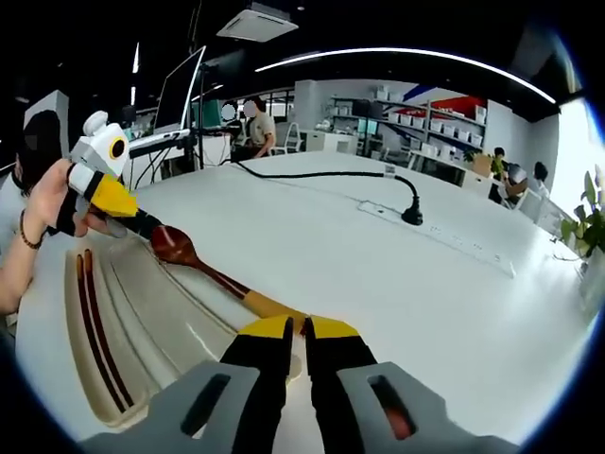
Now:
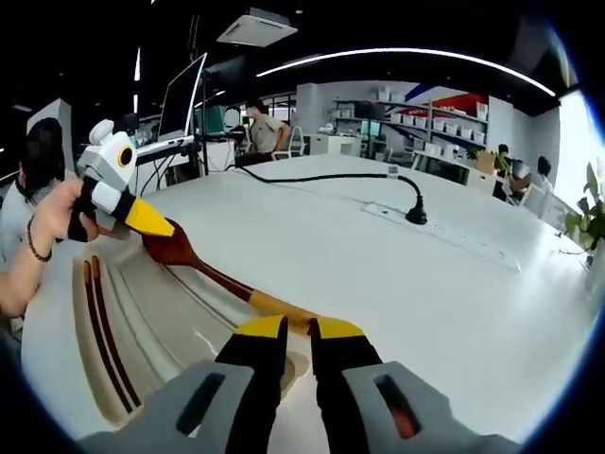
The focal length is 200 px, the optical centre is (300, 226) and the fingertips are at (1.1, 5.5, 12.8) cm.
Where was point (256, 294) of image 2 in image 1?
[251, 294]
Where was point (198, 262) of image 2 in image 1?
[194, 259]
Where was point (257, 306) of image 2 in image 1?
[252, 306]
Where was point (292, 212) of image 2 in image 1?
[287, 208]
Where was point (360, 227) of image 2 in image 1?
[356, 226]
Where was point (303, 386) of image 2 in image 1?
[297, 386]
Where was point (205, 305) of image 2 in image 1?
[198, 304]
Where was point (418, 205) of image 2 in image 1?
[414, 206]
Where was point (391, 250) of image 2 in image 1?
[386, 250]
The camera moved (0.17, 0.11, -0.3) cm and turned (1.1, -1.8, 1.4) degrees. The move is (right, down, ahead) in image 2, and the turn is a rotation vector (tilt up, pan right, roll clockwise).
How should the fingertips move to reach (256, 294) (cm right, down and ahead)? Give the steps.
In image 1: (251, 294)
Lens distortion: small
Without the rotation = (251, 294) rotated by (-1.1, 1.8, -1.4) degrees = (259, 299)
Parallax in y = 299 - 294 = 5 px, too small to triangulate
Estimated depth: about 13.9 cm
Right of the camera: about -3.2 cm
Down from the camera: about 5.1 cm
Offset = (right, down, depth) - fingertips = (-3.2, 5.1, 13.9) - (1.1, 5.5, 12.8) = (-4.3, -0.4, 1.1) cm
Between the fingers? maybe
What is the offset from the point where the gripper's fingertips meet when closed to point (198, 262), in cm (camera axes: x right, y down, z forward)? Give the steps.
In image 1: (194, 259)
Lens distortion: too large to triangulate
Estimated depth: about 16.0 cm
Right of the camera: about -9.0 cm
Down from the camera: about 3.2 cm
Offset = (right, down, depth) - fingertips = (-9.0, 3.2, 16.0) - (1.1, 5.5, 12.8) = (-10.1, -2.3, 3.2) cm
Between the fingers? no
